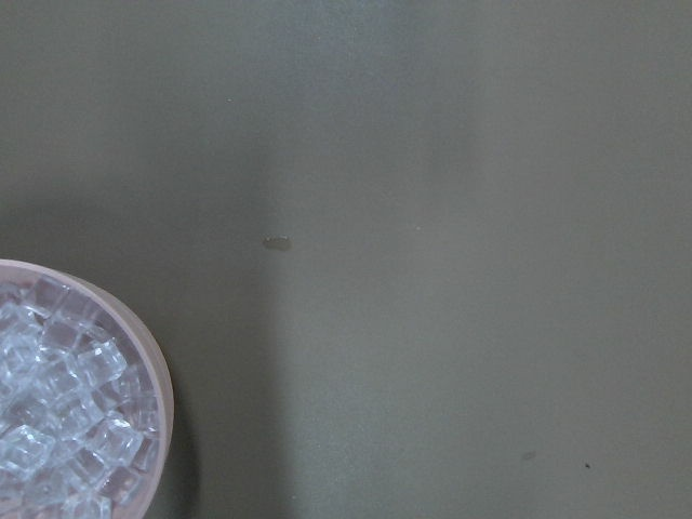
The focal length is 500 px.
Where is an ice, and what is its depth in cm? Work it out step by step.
Pixel: (121, 486)
Edges: (112, 499), (131, 469)
Size in the image = √((131 - 112)² + (499 - 469)²) = 36 px
True size ≈ 2.4 cm
Depth = focal length × true size / size in the image = 500 × 2.4 / 36 = 33.3 cm
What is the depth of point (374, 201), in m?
0.386
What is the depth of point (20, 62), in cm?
38.0
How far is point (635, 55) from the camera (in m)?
0.387
